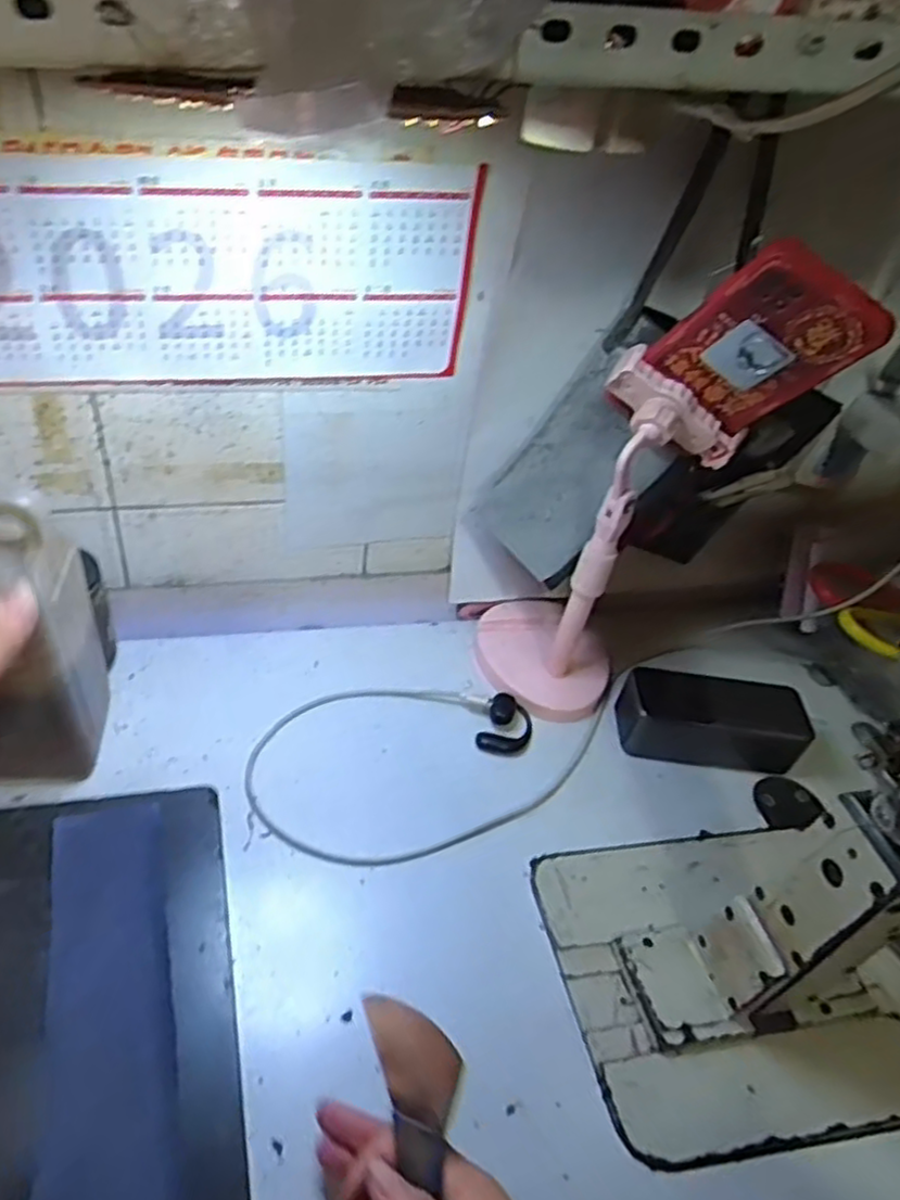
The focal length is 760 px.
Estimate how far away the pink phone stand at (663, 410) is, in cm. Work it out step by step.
Edges: (685, 388), (515, 702)
Physical size ≈ 26.8 cm
Apparent size = √((685 - 515)² + (702 - 388)²) = 357 px
Distance from the camera = focal length × physical size / apparent size = 760 × 26.8 / 357 = 57.1 cm
